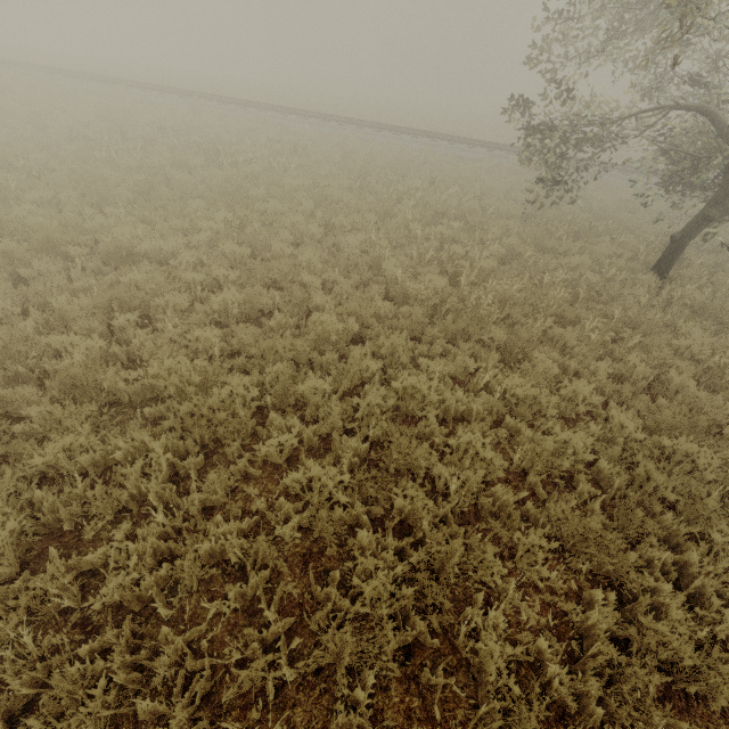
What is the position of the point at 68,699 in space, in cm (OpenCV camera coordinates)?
(-210, 238, 258)

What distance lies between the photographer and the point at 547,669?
10.7ft

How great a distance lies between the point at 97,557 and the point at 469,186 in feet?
50.3

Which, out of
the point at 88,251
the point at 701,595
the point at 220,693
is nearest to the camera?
the point at 220,693

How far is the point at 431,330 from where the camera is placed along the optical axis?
677 centimetres

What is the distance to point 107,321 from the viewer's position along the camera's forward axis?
6.26m

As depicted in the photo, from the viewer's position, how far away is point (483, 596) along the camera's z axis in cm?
371

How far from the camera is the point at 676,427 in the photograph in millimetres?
5359

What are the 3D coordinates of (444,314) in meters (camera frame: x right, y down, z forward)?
(1.63, -1.00, 7.38)

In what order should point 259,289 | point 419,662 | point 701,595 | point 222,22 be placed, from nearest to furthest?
point 419,662 < point 701,595 < point 259,289 < point 222,22

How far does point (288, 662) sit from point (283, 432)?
239 centimetres

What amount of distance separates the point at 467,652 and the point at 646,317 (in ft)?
26.4

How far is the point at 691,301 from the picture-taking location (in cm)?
868

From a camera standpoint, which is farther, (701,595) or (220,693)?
(701,595)

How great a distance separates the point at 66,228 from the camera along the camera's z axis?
7.95m

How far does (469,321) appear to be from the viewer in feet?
21.3

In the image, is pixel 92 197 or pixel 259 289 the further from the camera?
pixel 92 197

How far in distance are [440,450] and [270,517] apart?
230cm

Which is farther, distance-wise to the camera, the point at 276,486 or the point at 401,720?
the point at 276,486

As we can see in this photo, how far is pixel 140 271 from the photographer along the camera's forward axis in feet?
22.1

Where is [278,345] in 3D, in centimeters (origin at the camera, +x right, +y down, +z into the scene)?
(-127, -28, 539)
